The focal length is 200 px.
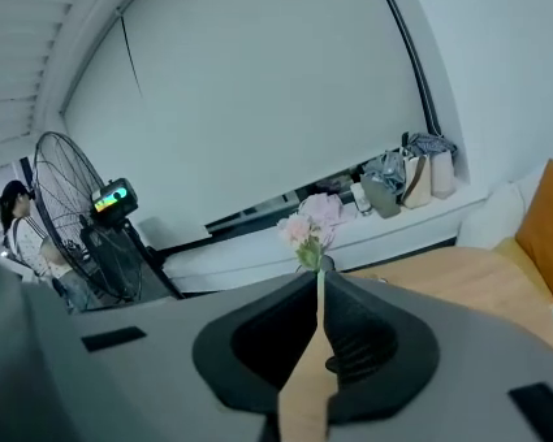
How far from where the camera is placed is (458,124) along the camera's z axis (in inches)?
20.55

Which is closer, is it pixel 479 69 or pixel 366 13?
pixel 479 69

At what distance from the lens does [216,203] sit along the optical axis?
1351 millimetres

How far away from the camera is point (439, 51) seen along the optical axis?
40.4 centimetres

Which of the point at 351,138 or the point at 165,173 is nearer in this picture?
the point at 351,138

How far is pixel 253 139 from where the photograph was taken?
105.5 cm

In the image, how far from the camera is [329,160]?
39.21 inches

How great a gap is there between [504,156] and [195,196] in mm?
1819

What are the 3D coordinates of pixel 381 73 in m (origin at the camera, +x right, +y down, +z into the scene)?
(0.485, -0.714, 0.687)

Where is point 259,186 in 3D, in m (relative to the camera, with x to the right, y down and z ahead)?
(-0.105, -0.205, 1.193)

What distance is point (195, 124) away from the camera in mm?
1102

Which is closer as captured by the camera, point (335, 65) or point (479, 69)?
point (479, 69)

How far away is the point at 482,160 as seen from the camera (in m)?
0.54

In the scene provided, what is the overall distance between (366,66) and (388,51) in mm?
144

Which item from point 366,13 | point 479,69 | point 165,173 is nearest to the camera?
point 479,69

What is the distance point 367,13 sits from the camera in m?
0.55

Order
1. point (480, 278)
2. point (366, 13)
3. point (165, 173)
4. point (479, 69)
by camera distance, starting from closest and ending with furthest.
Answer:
point (480, 278), point (479, 69), point (366, 13), point (165, 173)

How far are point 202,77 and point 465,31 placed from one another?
1.33 meters

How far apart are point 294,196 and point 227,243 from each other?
0.63 metres

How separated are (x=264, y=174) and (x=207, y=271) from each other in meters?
0.83

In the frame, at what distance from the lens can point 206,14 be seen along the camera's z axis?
2.454 feet

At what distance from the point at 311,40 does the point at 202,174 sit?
101.8 centimetres

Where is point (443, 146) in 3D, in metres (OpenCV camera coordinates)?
(0.711, -0.305, 0.610)
